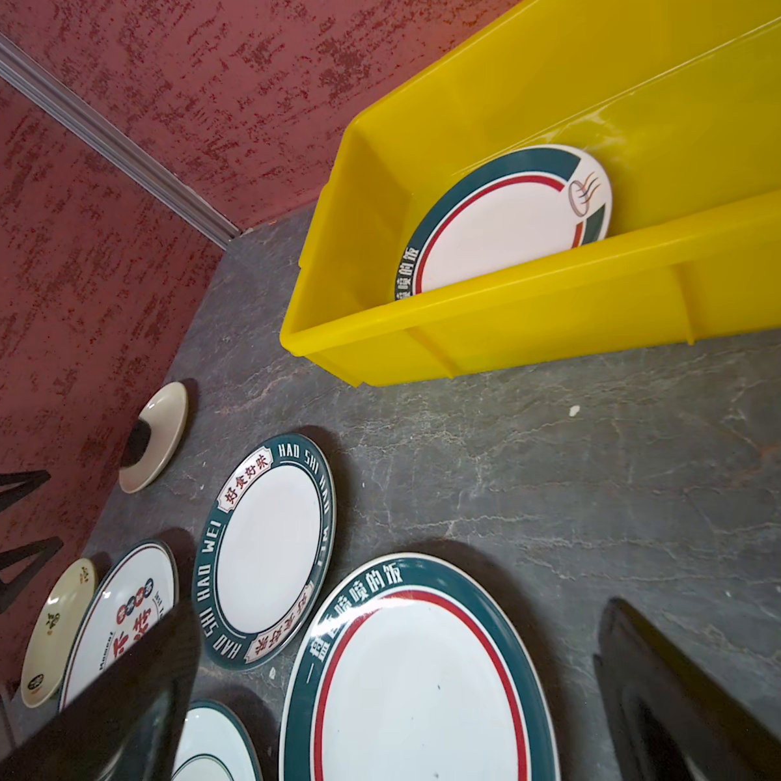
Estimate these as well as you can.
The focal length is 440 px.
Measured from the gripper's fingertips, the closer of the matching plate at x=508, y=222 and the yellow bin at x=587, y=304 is the yellow bin.
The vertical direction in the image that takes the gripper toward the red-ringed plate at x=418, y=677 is down.
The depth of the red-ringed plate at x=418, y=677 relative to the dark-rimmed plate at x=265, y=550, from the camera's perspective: closer.
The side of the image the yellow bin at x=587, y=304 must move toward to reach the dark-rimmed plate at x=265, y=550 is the left.
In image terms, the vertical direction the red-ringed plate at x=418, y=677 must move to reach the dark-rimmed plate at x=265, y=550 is up.
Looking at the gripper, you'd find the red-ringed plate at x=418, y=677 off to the right in this shot.
